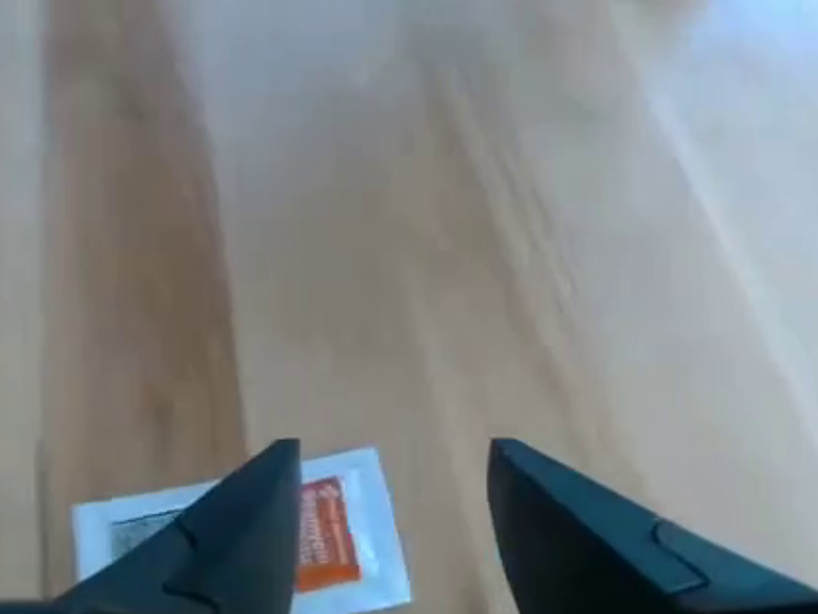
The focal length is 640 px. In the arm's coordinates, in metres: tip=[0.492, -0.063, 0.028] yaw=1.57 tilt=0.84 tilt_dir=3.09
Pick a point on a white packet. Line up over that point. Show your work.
White packet: pixel (352, 571)
Going straight down, the gripper lands at: (378, 506)
Error right in the image ≈ -0.006 m
Error up in the image ≈ -0.013 m
Image right, in the arm's axes = (cos(yaw), sin(yaw)) = (cos(1.57), sin(1.57)) = (0.001, 1.000)
Image up, in the arm's axes = (-sin(yaw), cos(yaw)) = (-1.000, 0.001)
Move = error right · image right + error up · image up = -0.006 · (0.001, 1.000) + (-0.013) · (-1.000, 0.001) = (0.013, -0.006) m
Goal = tip + move = (0.492, -0.063) + (0.013, -0.006) = (0.505, -0.069) m
Distance to move = √(0.013² + (-0.006)²) = 0.014 m
Lined up before moving (within 0.02 m)? 0.014 < 0.02, so yes
